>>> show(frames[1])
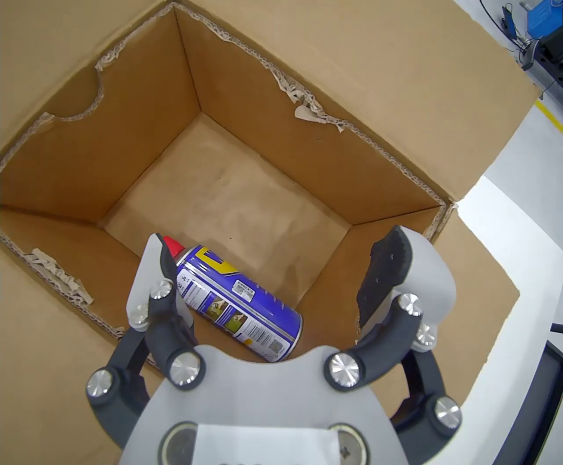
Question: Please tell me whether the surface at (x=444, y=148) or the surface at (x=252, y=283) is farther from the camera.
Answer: surface at (x=252, y=283)

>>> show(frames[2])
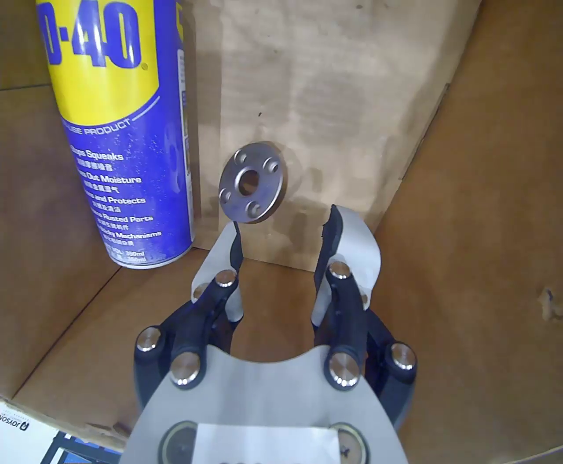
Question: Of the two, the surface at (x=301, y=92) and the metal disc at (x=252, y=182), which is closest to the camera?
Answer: surface at (x=301, y=92)

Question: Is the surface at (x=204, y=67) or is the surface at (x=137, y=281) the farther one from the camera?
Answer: surface at (x=137, y=281)

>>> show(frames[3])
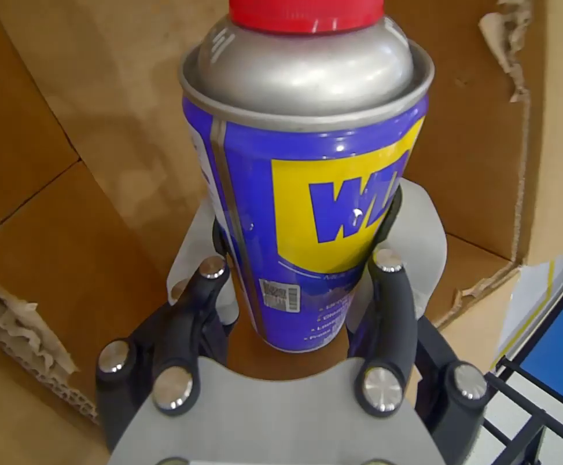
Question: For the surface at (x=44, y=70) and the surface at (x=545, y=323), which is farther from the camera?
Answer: surface at (x=545, y=323)

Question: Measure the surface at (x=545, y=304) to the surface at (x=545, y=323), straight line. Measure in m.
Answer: 0.177

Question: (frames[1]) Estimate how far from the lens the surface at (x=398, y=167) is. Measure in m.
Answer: 0.175

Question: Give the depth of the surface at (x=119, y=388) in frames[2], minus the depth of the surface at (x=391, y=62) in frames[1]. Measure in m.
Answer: -0.037

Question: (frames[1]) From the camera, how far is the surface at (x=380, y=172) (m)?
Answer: 0.193

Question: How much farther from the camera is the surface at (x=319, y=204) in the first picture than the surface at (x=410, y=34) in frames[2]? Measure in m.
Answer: 0.214

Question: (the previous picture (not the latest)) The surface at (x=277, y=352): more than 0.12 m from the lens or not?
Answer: yep

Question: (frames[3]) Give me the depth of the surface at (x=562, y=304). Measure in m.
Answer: 2.489

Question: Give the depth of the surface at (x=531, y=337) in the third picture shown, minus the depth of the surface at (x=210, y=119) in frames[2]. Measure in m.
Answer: 2.391

